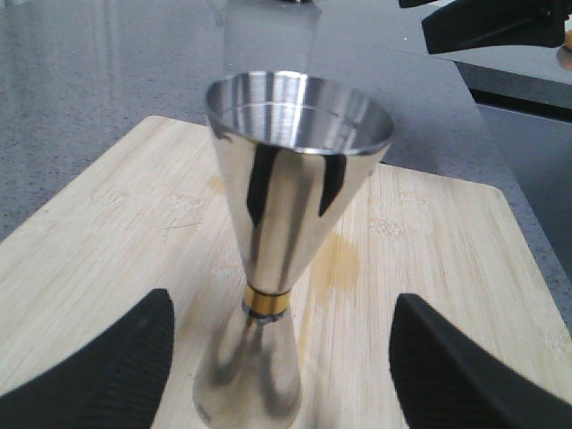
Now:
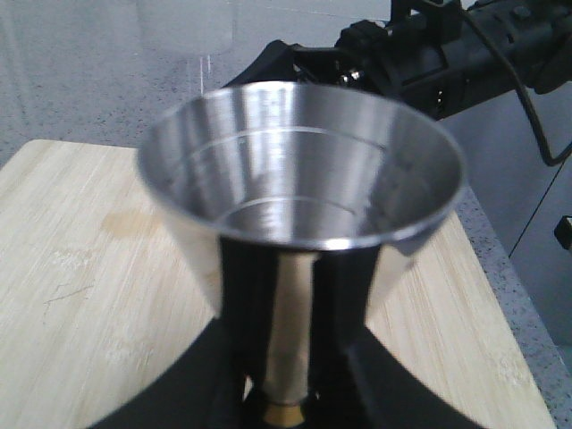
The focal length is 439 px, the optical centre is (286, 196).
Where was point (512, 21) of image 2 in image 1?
out of view
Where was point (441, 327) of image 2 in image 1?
[495, 301]
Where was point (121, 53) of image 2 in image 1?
[218, 62]
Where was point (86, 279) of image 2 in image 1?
[196, 217]
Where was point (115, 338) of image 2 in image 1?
[219, 260]
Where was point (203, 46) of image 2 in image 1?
[287, 64]
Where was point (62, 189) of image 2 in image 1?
[175, 153]
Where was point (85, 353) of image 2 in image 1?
[196, 267]
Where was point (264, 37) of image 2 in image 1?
[341, 63]
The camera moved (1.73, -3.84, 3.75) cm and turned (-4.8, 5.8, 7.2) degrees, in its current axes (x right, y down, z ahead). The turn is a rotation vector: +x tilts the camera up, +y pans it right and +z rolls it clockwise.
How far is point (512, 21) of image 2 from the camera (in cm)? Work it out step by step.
Match in image 1: out of view, so can't triangulate
Estimated depth ≈ 25.9 cm
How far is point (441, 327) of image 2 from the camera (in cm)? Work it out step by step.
Match in image 1: (495, 301)
Lens distortion: small
Corrected for the turn = (495, 301) rotated by (4.8, -5.8, -7.2) degrees = (449, 237)
Shift in y = 237 − 327 = -90 px
Pixels from centre = 237 − 196 = 41 px
Depth = (focal length × move down − pixels from centre × move ahead) / shift = (439 × (-3.84) − 41 × 3.75) / (-90) = (-1685.76 − 153.75) / (-90) = -1839.51 / (-90) = 20.4 cm
